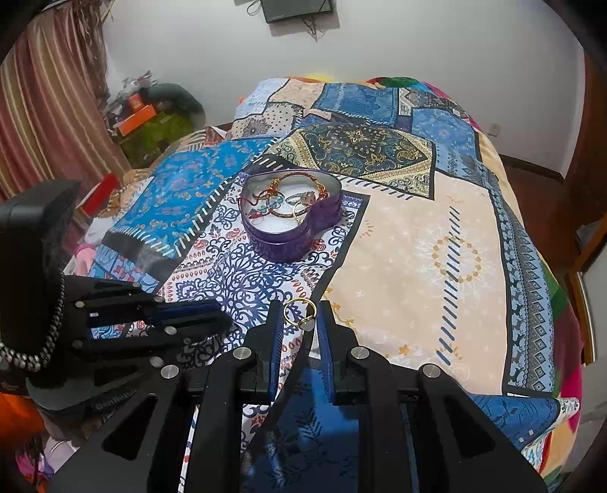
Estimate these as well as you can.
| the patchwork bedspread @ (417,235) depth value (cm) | 20.6 |
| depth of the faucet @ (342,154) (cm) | Not visible. |
